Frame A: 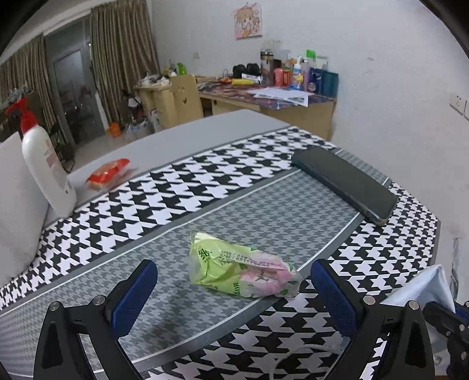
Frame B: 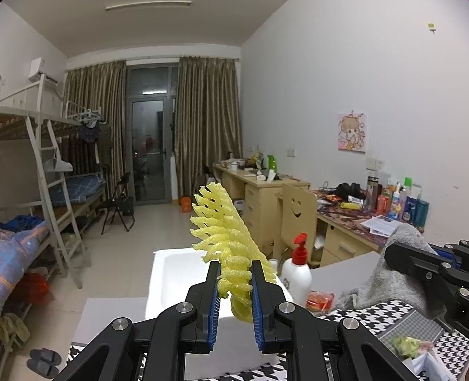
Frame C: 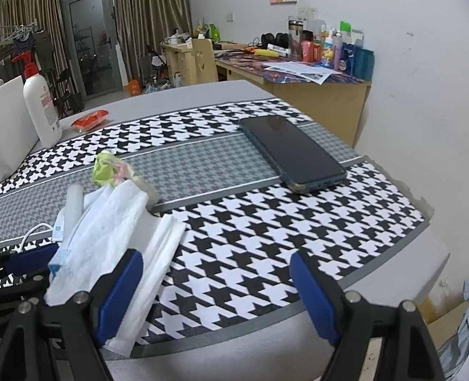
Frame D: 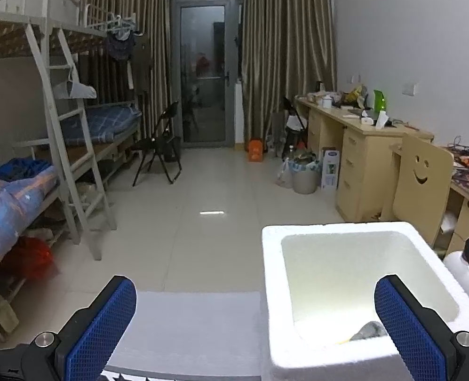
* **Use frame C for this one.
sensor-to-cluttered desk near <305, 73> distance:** 0.652 meters
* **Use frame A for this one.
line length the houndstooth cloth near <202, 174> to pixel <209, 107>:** 0.790 meters
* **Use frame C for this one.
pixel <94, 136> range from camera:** 0.321 meters
